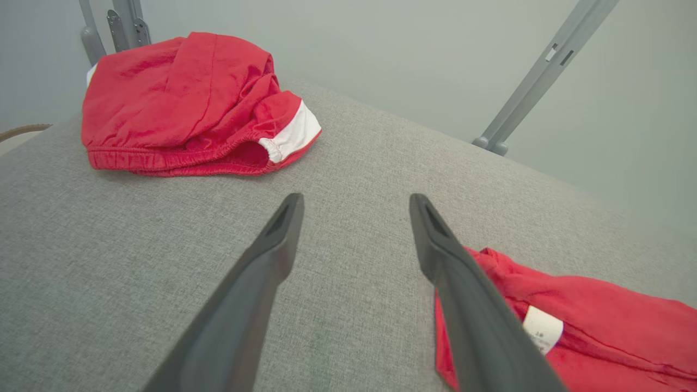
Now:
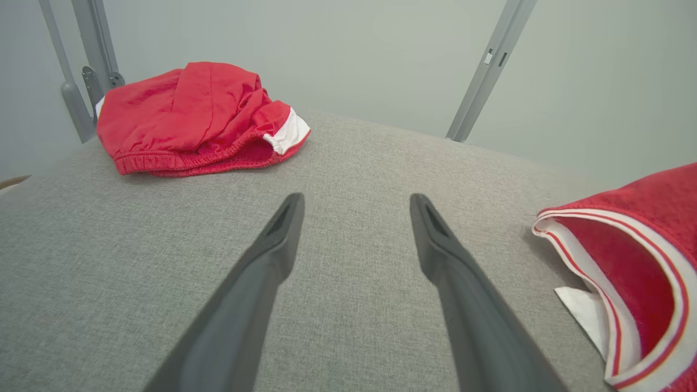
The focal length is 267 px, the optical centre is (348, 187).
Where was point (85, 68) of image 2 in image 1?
[110, 12]
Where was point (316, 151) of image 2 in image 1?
[324, 156]
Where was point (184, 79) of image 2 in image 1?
[183, 53]
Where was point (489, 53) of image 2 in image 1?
[552, 48]
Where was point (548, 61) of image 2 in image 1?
[621, 68]
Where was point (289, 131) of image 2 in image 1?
[294, 132]
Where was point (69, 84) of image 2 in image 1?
[90, 29]
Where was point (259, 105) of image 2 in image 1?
[264, 95]
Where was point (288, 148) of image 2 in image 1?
[290, 153]
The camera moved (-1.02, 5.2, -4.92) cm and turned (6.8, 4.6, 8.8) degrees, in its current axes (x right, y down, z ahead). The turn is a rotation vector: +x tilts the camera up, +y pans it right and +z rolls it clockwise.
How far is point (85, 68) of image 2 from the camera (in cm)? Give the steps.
Same point in image 1: (110, 12)
Lens distortion: too large to triangulate
Depth by eye: about 63.7 cm
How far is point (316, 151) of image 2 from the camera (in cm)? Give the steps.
Same point in image 1: (324, 156)
Lens distortion: small
With the camera's turn undone = (324, 156) rotated by (-6.8, -4.6, -8.8) degrees = (300, 193)
Shift in y = 193 - 151 = 42 px
Pixels from centre = 193 - 187 = 6 px
Depth = (focal length * move down - pixels from centre * move ahead) / shift = (267 * 5.2 - 6 * (-4.92)) / 42 = (1388.4 - (-29.52)) / 42 = 1417.92 / 42 = 33.8 cm
